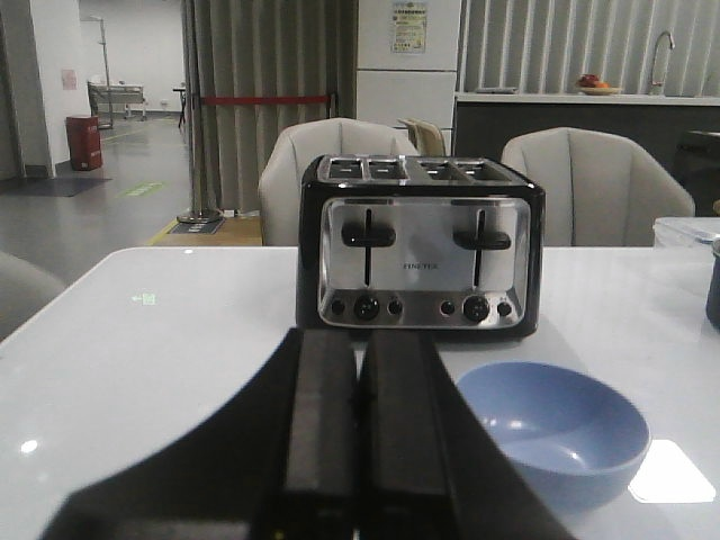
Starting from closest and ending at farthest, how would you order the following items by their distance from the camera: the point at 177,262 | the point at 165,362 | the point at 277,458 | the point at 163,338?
the point at 277,458 < the point at 165,362 < the point at 163,338 < the point at 177,262

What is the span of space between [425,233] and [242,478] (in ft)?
1.65

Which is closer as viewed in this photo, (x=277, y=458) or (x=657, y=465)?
(x=277, y=458)

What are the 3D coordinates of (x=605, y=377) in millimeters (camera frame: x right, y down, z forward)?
(240, 130, 545)

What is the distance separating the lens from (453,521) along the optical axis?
67 millimetres

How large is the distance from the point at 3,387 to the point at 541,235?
53.7 centimetres

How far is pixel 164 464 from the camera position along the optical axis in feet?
0.23

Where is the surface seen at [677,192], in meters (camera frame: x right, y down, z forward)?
(0.801, -0.131, 1.407)

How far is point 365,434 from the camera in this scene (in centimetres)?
8.5

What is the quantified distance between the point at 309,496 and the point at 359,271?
0.50 metres

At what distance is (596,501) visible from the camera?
34.1cm

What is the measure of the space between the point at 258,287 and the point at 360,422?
679mm

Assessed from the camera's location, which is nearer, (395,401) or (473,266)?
(395,401)

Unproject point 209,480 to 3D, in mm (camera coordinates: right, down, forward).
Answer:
(-18, 28, 67)

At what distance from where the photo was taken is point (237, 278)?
2.574ft

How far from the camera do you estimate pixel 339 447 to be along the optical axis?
81mm

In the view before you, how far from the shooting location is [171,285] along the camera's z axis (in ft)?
2.48

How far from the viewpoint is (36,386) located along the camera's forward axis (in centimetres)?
50.5

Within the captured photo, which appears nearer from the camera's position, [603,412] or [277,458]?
[277,458]

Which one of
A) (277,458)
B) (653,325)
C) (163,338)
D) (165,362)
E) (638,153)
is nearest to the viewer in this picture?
(277,458)

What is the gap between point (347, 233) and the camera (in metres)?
0.55

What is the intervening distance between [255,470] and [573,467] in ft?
1.31

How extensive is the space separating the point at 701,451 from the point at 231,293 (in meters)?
0.54
